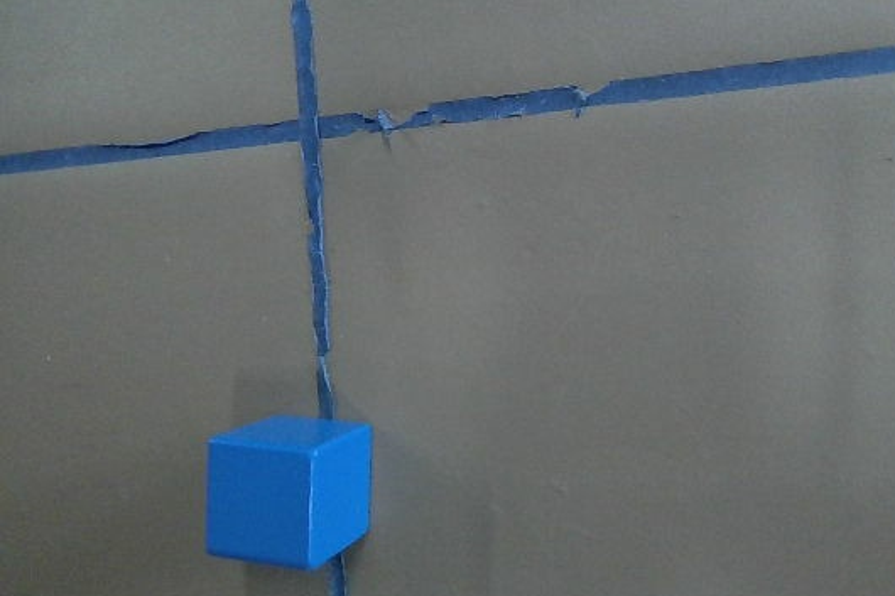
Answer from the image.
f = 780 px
[request] distance camera the blue block seen at 287,476
[reply] about 0.306 m
[request] Before I do anything, I need to know how wide the blue block seen at 287,476 is.
[reply] about 0.066 m
